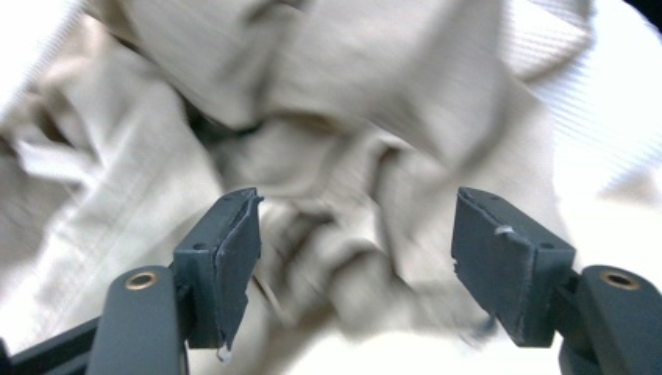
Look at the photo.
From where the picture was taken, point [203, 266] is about 6.7 centimeters away.
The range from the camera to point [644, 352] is 4.6 centimeters.
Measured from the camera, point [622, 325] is 5.0 centimeters away.
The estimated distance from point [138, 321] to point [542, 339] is 7.4 centimeters.
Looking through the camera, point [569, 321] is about 6.1 centimeters away.
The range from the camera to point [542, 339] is 6.6 centimeters.
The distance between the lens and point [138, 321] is 5.3 centimeters.
